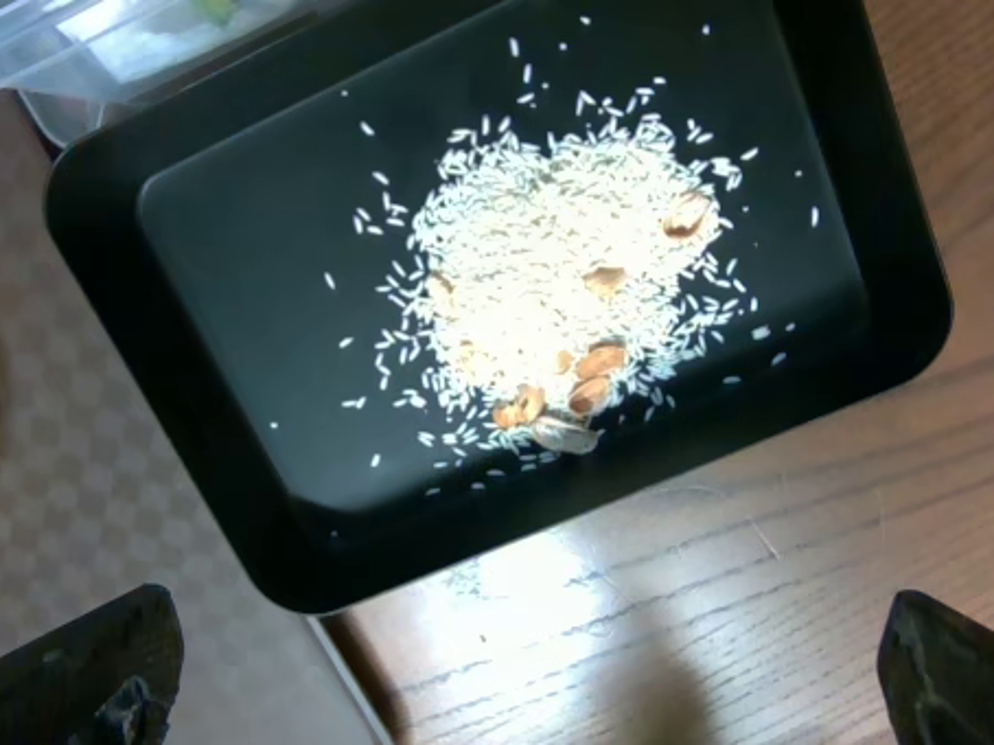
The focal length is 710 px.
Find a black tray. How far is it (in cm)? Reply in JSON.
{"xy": [204, 196], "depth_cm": 27.0}
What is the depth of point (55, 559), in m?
0.309
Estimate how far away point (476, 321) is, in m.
0.279
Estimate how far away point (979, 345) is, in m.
0.283
